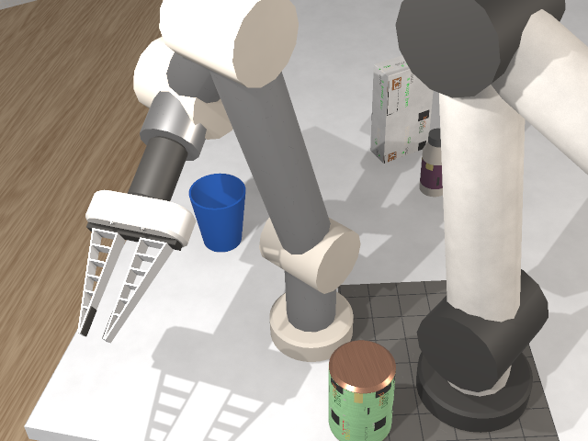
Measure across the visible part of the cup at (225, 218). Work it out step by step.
Physical size ≈ 11.1 cm
Endpoints: (212, 174), (235, 248)
Apparent size = √((235 − 212)² + (248 − 174)²) = 77 px
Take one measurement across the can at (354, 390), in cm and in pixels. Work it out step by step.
Physical size ≈ 7.0 cm
Endpoints: (329, 390), (393, 390)
Apparent size = 393 − 329 = 64 px
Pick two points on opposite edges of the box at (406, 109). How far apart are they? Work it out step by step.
Physical size ≈ 9.6 cm
Endpoints: (372, 108), (431, 110)
Apparent size = √((431 − 372)² + (110 − 108)²) = 59 px
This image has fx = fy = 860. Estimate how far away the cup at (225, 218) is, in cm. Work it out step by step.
Distance = focal length × physical size / apparent size = 860 × 11.1 / 77 = 124.0 cm
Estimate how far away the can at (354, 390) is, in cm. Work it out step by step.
Distance = focal length × physical size / apparent size = 860 × 7.0 / 64 = 94.1 cm
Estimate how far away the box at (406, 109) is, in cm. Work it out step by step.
Distance = focal length × physical size / apparent size = 860 × 9.6 / 59 = 139.9 cm
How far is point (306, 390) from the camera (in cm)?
105.4
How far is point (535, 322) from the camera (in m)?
0.956
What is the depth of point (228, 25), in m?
0.696
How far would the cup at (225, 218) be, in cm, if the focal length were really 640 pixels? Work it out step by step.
Distance = focal length × physical size / apparent size = 640 × 11.1 / 77 = 92.3 cm
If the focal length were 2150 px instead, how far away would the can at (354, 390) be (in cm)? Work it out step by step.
Distance = focal length × physical size / apparent size = 2150 × 7.0 / 64 = 235.2 cm
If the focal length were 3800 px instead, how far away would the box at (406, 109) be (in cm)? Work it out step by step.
Distance = focal length × physical size / apparent size = 3800 × 9.6 / 59 = 618.3 cm
